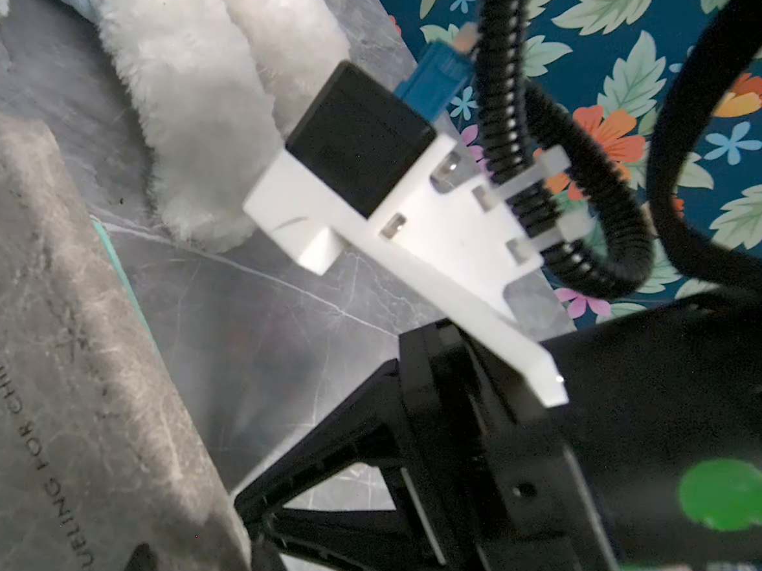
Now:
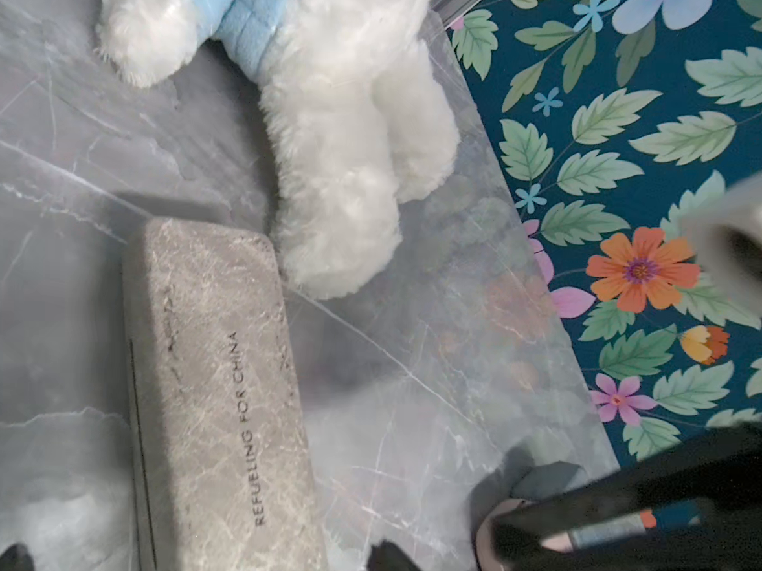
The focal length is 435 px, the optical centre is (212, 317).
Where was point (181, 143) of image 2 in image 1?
[19, 109]
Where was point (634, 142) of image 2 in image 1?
[557, 20]
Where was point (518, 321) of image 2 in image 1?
hidden
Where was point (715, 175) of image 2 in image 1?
[644, 36]
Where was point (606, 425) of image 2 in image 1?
[577, 321]
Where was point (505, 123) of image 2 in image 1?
[426, 30]
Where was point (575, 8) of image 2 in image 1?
out of view
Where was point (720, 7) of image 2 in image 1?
out of view
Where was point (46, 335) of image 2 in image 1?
out of view
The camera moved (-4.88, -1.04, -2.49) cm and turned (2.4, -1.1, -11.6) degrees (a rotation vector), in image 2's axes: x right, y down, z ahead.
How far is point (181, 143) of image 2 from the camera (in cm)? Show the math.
Same point in image 1: (19, 109)
Lens distortion: small, but non-square pixels can throw off triangulation
Estimated depth ≈ 22.9 cm
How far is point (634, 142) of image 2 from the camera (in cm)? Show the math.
Same point in image 1: (557, 20)
Lens distortion: small, but non-square pixels can throw off triangulation
Estimated depth ≈ 47.5 cm
